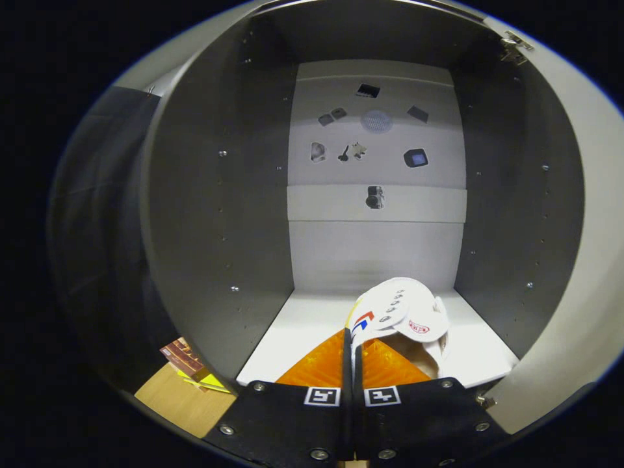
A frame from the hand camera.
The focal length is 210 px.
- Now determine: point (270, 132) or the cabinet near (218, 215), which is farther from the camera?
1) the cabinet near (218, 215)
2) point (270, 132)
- 2) point (270, 132)
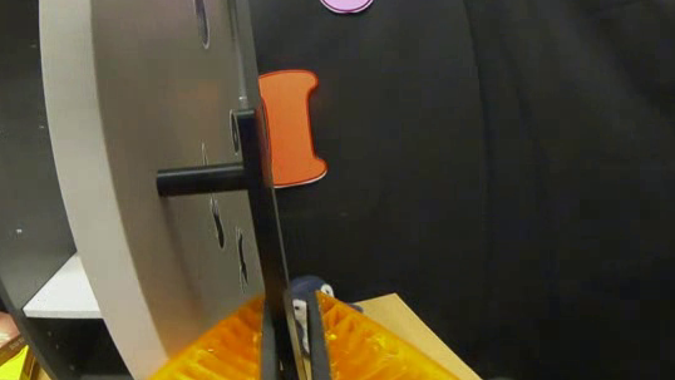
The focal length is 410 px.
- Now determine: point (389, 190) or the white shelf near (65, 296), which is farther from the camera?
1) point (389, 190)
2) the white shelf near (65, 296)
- 1) point (389, 190)
